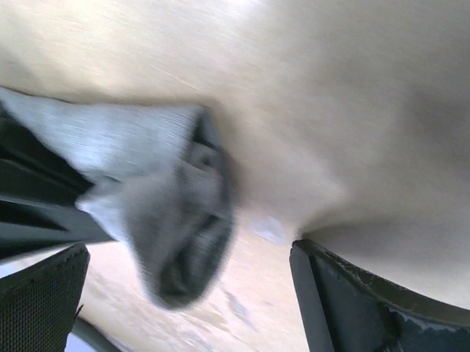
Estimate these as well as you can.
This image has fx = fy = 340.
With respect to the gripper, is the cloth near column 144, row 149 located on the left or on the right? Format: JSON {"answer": "left"}
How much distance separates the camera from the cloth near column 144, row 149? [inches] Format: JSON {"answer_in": 5}
